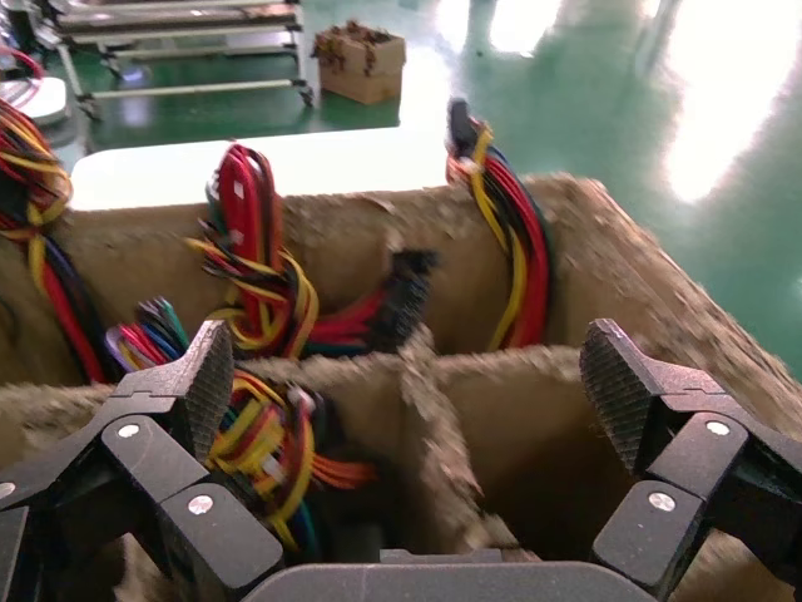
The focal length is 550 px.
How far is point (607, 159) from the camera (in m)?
2.46
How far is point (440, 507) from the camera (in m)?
0.16
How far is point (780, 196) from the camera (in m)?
2.25
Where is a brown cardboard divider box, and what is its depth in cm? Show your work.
Pixel: (359, 53)
Opposite edges: (315, 48), (402, 77)
Apparent size = √((402 − 315)² + (77 − 48)²) = 92 px
Physical size ≈ 47.0 cm
Distance from the camera = focal length × physical size ÷ apparent size = 550 × 47.0 ÷ 92 = 281.0 cm
